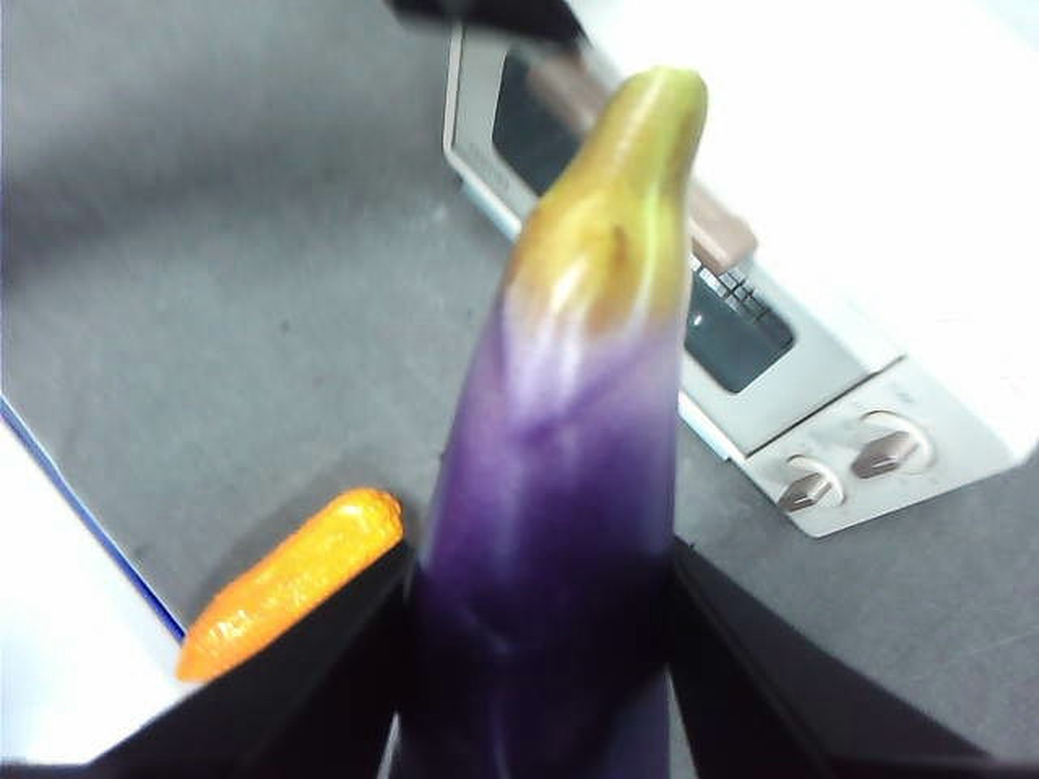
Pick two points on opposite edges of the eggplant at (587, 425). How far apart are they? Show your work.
Actual span: about 3.0 cm
Edge pixels: (455, 418), (676, 431)
Apparent span = sqrt((676 - 455)^2 + (431 - 418)^2) = 221 px
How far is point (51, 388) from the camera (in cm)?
44.4
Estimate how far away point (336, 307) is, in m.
0.495
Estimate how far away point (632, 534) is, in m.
0.093
